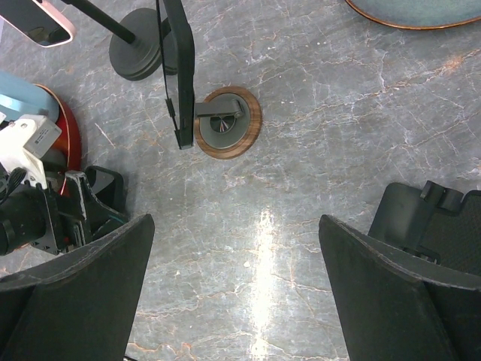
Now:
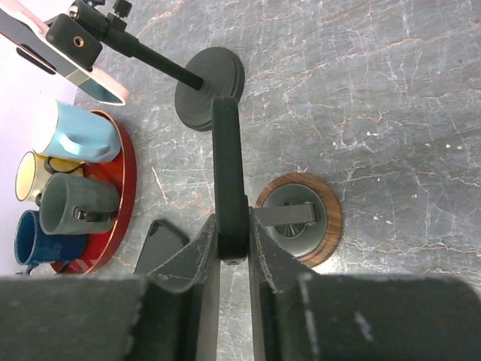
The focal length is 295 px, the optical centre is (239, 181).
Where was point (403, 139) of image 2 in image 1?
[291, 46]
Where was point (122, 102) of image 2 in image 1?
[70, 37]
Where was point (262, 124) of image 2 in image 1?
hidden
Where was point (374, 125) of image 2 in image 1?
[272, 42]
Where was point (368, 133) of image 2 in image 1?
[268, 48]
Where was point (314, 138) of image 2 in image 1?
[232, 61]
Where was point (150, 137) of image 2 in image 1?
[89, 98]
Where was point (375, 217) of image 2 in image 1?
[282, 102]
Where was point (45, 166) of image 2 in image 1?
out of view
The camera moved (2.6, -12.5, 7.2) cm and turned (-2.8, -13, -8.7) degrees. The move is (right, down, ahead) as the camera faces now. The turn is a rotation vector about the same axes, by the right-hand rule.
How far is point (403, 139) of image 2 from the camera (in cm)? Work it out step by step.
Match in image 1: (291, 46)
Lens distortion: small
Corrected for the turn = (291, 46) rotated by (2.8, 13, 8.7) degrees = (390, 32)
Parallax in y = 32 - 139 = -107 px
Pixels from centre = 32 - 181 = -149 px
Depth = (focal length · move down - pixels from centre · move ahead) / parallax = (295 · (-12.5) - (-149) · 7.2) / (-107) = (-3687.5 - (-1072.8)) / (-107) = -2614.7 / (-107) = 24.4 cm
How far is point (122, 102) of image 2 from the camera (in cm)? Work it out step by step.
Match in image 1: (70, 37)
Lens distortion: small
Corrected for the turn = (70, 37) rotated by (2.8, 13, 8.7) degrees = (169, 15)
Parallax in y = 15 - 102 = -87 px
Pixels from centre = 15 - 181 = -166 px
Depth = (focal length · move down - pixels from centre · move ahead) / parallax = (295 · (-12.5) - (-166) · 7.2) / (-87) = (-3687.5 - (-1195.2)) / (-87) = -2492.3 / (-87) = 28.6 cm
